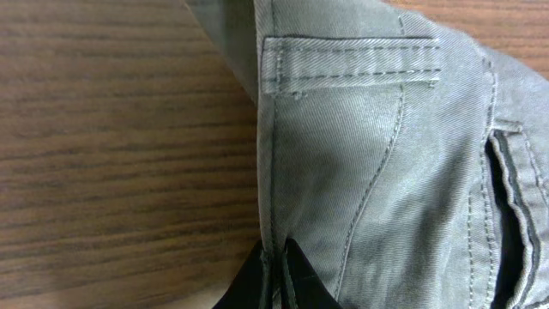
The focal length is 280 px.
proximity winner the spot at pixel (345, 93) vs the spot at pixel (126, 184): The spot at pixel (126, 184)
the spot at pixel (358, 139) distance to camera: 11.8 cm
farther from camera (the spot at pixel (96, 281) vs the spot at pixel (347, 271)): The spot at pixel (347, 271)
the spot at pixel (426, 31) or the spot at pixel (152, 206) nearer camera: The spot at pixel (152, 206)
